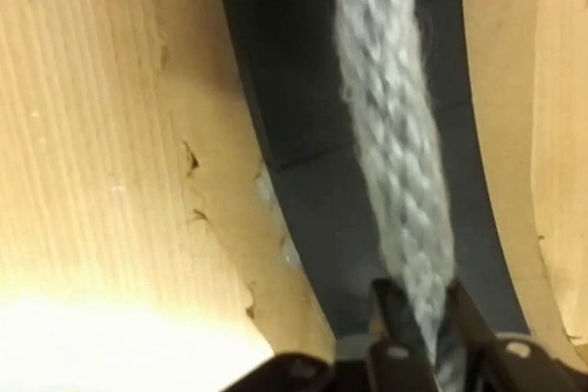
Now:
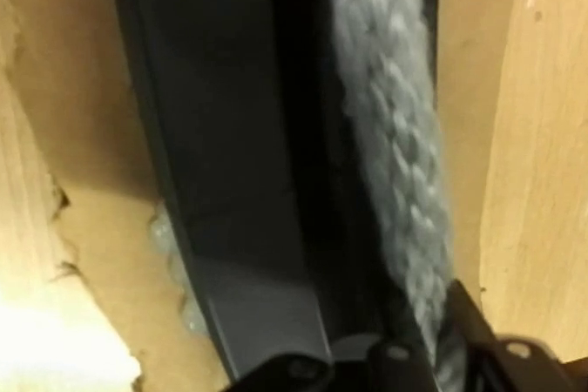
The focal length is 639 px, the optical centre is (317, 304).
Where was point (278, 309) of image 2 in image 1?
[351, 240]
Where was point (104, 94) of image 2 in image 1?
[220, 83]
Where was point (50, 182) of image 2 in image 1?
[185, 150]
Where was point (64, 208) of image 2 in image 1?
[194, 169]
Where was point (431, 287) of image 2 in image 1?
moved
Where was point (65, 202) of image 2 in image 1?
[195, 164]
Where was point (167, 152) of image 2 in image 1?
[263, 118]
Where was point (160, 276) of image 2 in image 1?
[264, 221]
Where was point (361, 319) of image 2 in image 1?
hidden
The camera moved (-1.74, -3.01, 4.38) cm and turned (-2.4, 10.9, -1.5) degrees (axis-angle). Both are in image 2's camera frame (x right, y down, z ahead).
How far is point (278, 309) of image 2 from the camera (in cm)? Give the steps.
In image 1: (351, 240)
Lens distortion: small
With the camera's turn undone = (351, 240) rotated by (2.4, -10.9, 1.5) degrees = (231, 211)
Parallax in y = 211 - 309 = -98 px
Pixels from centre = 211 - 304 = -93 px
Depth = (focal length * move down - pixels from centre * move ahead) / parallax = (639 * (-3.01) - (-93) * 4.38) / (-98) = (-1923.39 - (-407.34)) / (-98) = -1516.05 / (-98) = 15.5 cm
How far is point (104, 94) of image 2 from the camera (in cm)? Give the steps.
In image 1: (220, 83)
Lens distortion: small
With the camera's turn undone = (220, 83) rotated by (2.4, -10.9, 1.5) degrees = (94, 37)
Parallax in y = 37 - 94 = -57 px
Pixels from centre = 37 - 304 = -267 px
Depth = (focal length * move down - pixels from centre * move ahead) / parallax = (639 * (-3.01) - (-267) * 4.38) / (-57) = (-1923.39 - (-1169.46)) / (-57) = -753.93 / (-57) = 13.2 cm
